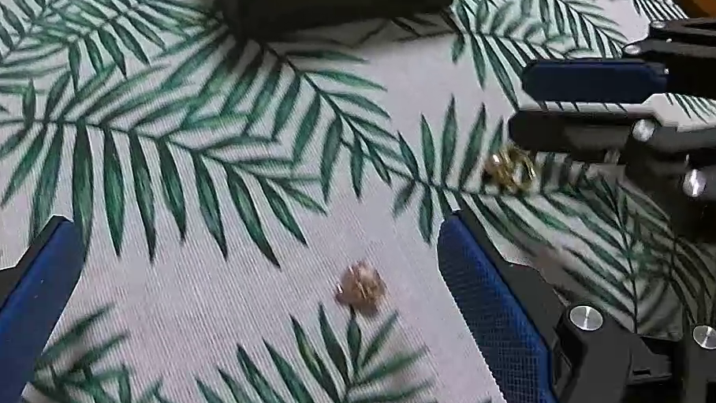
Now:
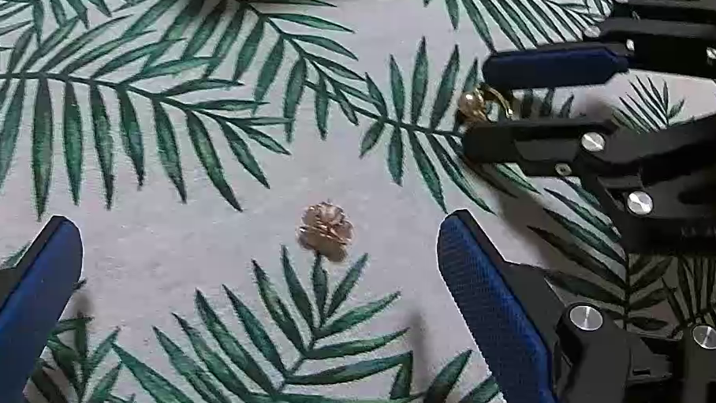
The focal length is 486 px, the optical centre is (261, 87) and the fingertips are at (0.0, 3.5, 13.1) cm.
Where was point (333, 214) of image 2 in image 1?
[371, 276]
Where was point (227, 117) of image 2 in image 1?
[266, 175]
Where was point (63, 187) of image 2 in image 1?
[105, 240]
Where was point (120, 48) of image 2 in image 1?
[159, 99]
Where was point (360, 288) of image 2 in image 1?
[391, 342]
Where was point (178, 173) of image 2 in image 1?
[219, 228]
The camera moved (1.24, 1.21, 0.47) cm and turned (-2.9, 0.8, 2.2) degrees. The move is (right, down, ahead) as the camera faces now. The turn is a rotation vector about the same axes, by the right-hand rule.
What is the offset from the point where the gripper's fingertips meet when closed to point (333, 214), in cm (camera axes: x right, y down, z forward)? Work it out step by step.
Match in image 1: (371, 276)
Lens distortion: too large to triangulate
Estimated depth ≈ 13.6 cm
Right of the camera ≈ 2.1 cm
Down from the camera ≈ 3.7 cm
Offset = (right, down, depth) − fingertips = (2.1, 3.7, 13.6) − (0.0, 3.5, 13.1) = (2.1, 0.2, 0.5) cm
Between the fingers? maybe
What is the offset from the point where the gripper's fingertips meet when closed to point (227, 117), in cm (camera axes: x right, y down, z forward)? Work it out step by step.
Match in image 1: (266, 175)
Lens distortion: small
Without the rotation = (266, 175) rotated by (2.9, -0.8, -2.2) degrees = (262, 150)
Disparity in x = 262 − 227 = 35 px
Pixels from centre = 262 − 261 = 1 px
Depth = (focal length × move right − pixels from centre × move ahead) ÷ disparity = (486 × 1.24 − 1 × 0.47) ÷ 35 = (602.64 − 0.47) ÷ 35 = 602.17 ÷ 35 = 17.2 cm
Right of the camera = (x − centre x) × depth ÷ focal length = (227 − 261) × 17.2 ÷ 486 = -1.2 cm
Down from the camera = (y − centre y) × depth ÷ focal length = (117 − 87) × 17.2 ÷ 486 = 1.1 cm
Offset = (right, down, depth) − fingertips = (-1.2, 1.1, 17.2) − (0.0, 3.5, 13.1) = (-1.2, -2.4, 4.1) cm
Between the fingers? no
